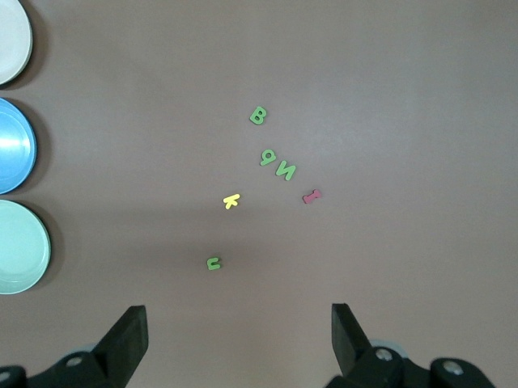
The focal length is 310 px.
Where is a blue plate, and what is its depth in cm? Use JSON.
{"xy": [17, 133], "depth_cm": 62.5}
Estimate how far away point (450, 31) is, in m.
0.57
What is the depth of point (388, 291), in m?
0.62
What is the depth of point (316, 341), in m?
0.65
